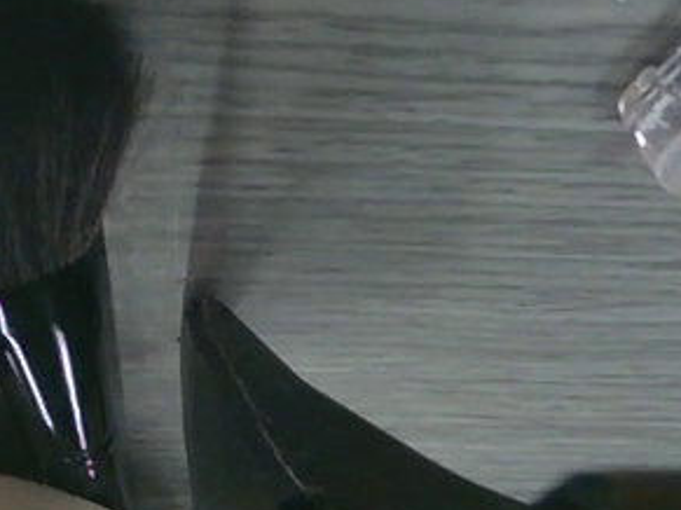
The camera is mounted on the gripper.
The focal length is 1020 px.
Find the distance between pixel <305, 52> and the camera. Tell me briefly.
4.7 inches, roughly.
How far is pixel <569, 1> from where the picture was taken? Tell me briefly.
Roughly 4.7 inches.
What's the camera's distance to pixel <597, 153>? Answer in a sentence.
That's 5.4 inches.
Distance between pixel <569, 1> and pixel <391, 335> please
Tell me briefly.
Roughly 2.3 inches.
